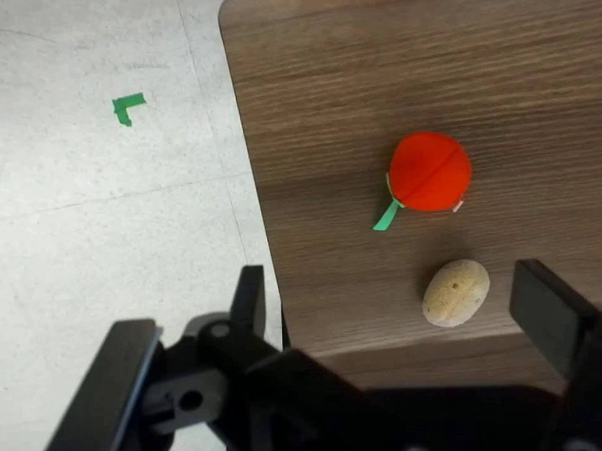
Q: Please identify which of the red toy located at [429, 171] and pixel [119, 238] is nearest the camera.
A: red toy located at [429, 171]
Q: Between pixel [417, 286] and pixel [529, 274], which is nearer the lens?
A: pixel [529, 274]
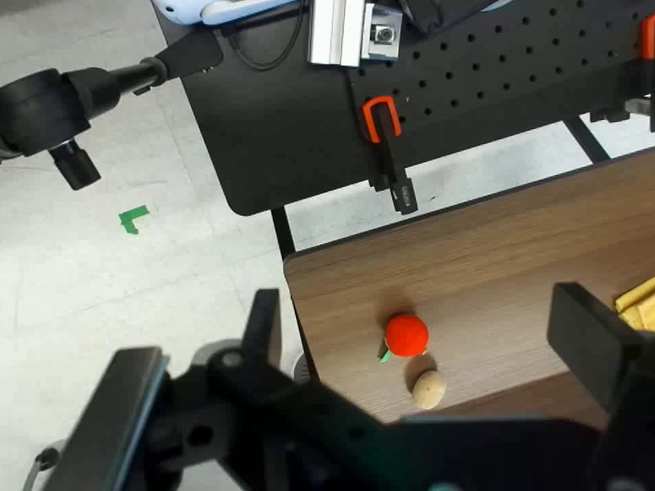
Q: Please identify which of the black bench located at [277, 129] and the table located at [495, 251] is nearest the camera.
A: black bench
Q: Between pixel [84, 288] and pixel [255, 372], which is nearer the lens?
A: pixel [255, 372]
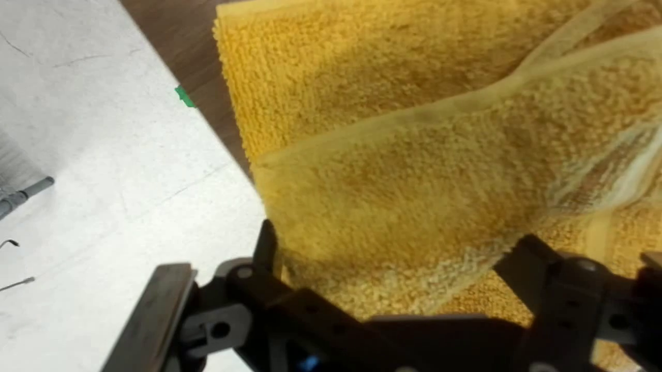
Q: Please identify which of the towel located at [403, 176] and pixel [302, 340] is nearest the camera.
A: pixel [302, 340]
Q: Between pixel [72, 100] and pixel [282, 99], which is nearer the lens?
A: pixel [282, 99]
